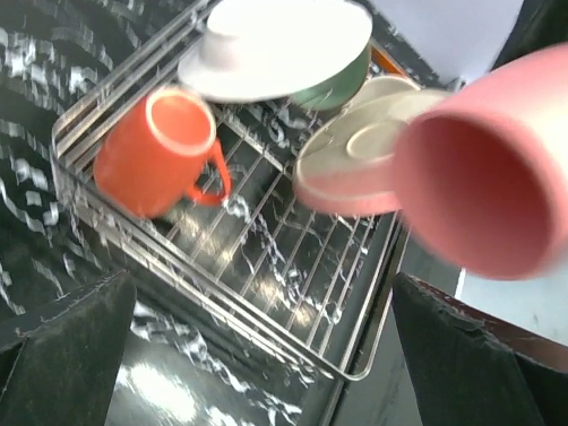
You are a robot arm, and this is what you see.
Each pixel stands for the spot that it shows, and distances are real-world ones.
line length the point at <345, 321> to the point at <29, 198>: 35.7 cm
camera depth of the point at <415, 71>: 84.1 cm
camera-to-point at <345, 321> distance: 52.1 cm
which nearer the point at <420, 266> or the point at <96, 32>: the point at <96, 32>
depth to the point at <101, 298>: 11.6 cm
